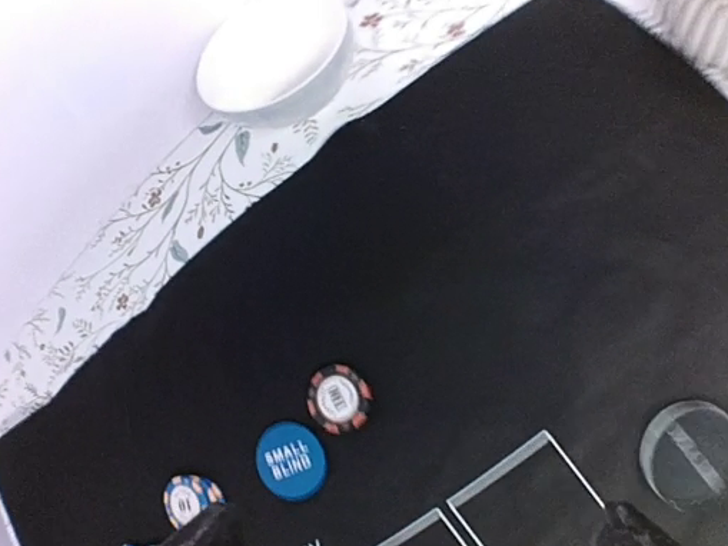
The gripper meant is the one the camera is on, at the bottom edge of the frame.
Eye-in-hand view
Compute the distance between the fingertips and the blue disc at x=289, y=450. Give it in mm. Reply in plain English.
Straight-line range from the fingertips to the blue disc at x=289, y=450: 217 millimetres.
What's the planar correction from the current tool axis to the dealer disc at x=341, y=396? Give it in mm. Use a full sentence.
The alignment correction needed for the dealer disc at x=341, y=396 in the tool frame is 47 millimetres left and 96 millimetres down.
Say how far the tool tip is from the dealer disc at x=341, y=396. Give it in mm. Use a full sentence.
The gap from the gripper tips to the dealer disc at x=341, y=396 is around 200 millimetres.
